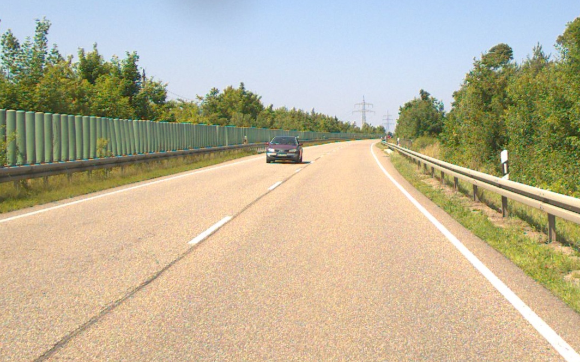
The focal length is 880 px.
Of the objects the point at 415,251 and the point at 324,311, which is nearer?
the point at 324,311

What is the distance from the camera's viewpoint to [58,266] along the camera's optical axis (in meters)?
10.3

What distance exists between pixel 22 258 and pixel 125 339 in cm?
480

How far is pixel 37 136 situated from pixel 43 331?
1624 centimetres

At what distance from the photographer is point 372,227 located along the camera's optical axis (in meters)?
14.5

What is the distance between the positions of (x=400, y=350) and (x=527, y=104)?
2553cm

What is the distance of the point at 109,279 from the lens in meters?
9.40

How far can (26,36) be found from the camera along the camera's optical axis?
3280 cm

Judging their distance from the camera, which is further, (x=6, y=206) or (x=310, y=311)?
(x=6, y=206)

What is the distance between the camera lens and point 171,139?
130ft

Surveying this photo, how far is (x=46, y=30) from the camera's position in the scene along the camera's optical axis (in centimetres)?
3457

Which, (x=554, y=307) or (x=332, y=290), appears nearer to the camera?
(x=554, y=307)

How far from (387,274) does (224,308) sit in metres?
2.44

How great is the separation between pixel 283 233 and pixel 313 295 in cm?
521

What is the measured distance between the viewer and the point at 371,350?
6.38 meters

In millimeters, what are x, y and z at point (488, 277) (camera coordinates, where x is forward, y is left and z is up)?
(9442, -2147, -1005)

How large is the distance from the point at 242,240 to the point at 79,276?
3.52 meters

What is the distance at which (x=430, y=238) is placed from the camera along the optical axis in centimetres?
1287

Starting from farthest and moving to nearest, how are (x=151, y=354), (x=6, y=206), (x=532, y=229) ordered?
(x=6, y=206)
(x=532, y=229)
(x=151, y=354)

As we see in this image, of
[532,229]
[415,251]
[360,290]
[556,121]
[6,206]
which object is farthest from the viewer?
[556,121]

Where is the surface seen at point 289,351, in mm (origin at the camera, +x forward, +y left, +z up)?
(6259, 1, -1136)

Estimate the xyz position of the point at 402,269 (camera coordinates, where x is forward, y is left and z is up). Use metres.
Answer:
(10.00, -1.28, -0.96)

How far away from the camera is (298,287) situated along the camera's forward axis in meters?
8.92
